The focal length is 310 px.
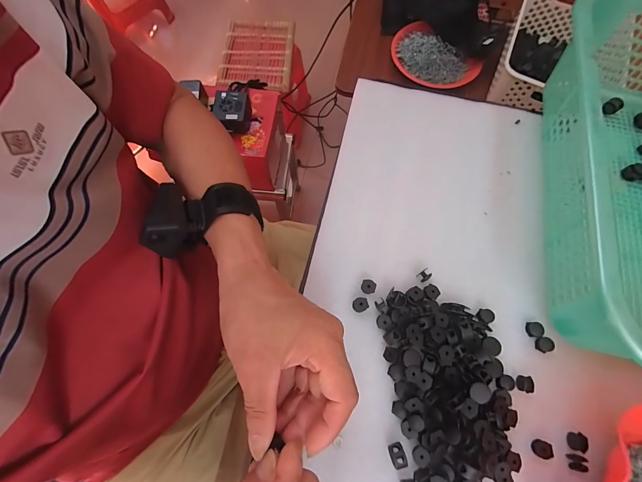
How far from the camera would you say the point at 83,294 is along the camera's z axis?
24.8 centimetres

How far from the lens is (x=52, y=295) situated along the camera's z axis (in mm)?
222

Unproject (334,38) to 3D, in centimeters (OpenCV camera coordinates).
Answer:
(6.6, -95.2, 146.6)

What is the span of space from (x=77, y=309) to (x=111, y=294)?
0.025 metres

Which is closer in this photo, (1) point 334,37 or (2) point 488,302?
(2) point 488,302

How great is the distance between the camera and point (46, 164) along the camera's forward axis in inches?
8.40

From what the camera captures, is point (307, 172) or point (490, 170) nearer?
point (490, 170)

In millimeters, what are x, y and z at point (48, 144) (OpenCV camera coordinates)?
(-188, -66, 215)

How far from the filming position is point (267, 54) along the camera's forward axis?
104.1 cm

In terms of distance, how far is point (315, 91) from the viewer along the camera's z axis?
1719mm

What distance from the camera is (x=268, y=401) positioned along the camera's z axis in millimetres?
206

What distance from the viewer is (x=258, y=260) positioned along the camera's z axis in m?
0.244

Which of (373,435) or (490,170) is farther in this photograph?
(490,170)

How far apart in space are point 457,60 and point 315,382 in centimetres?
74.4

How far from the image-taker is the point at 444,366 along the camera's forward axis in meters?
0.274

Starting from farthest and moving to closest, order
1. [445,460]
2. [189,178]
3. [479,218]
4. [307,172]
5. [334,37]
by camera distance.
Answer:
[334,37], [307,172], [479,218], [189,178], [445,460]

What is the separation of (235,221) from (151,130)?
0.143 meters

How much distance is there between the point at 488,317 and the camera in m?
0.290

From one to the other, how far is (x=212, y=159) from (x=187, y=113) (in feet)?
0.202

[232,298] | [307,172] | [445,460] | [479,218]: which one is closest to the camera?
[232,298]

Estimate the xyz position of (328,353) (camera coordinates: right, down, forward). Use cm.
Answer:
(0.5, 7.2, 19.9)

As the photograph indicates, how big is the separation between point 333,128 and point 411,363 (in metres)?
1.151

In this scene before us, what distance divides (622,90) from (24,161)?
609 millimetres
